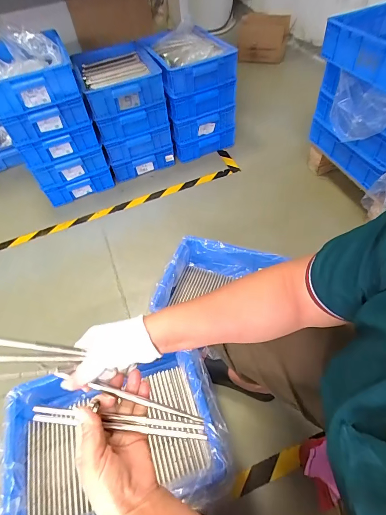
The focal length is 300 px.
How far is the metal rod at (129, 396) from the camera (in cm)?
36.8
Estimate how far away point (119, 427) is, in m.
0.357
